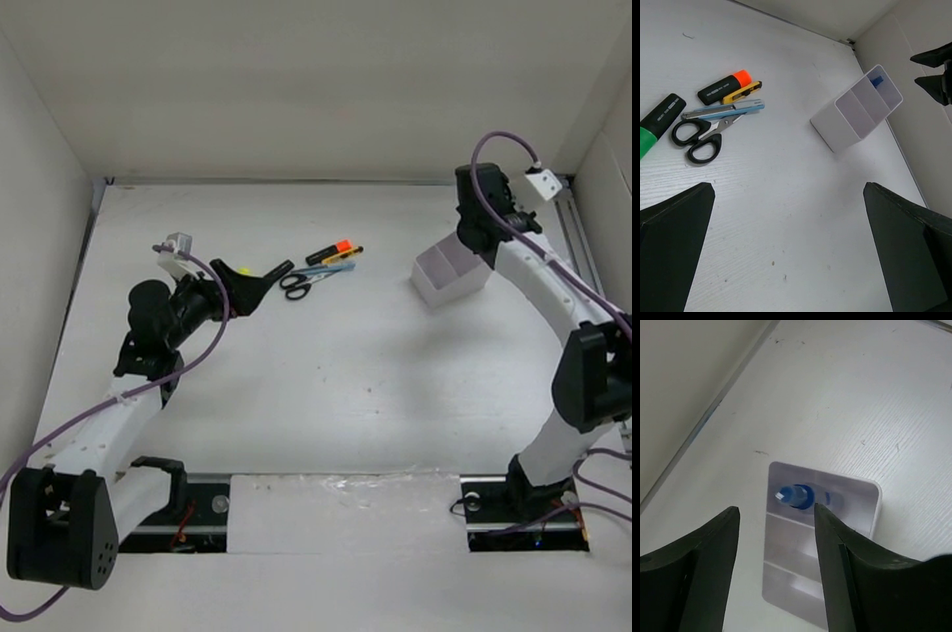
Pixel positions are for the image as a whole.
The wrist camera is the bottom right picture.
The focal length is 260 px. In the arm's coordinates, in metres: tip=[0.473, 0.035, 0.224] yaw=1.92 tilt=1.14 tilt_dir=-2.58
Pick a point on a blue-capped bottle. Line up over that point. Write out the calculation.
Blue-capped bottle: pixel (796, 495)
Going straight down, the gripper lands at: (846, 523)
Offset right in the picture ≈ -0.012 m
Offset up in the picture ≈ 0.018 m
Picture right, in the arm's axes = (cos(yaw), sin(yaw)) = (cos(1.92), sin(1.92)) = (-0.342, 0.940)
Picture up, in the arm's axes = (-sin(yaw), cos(yaw)) = (-0.940, -0.342)
Move = offset right · picture right + offset up · picture up = -0.012 · (-0.342, 0.940) + 0.018 · (-0.940, -0.342) = (-0.013, -0.017) m
Target = tip + move = (0.473, 0.035) + (-0.013, -0.017) = (0.460, 0.018) m
Distance to move = √((-0.013)² + (-0.017)²) = 0.021 m
Lined up already (within 0.02 m)? 0.021 ≥ 0.02, so no
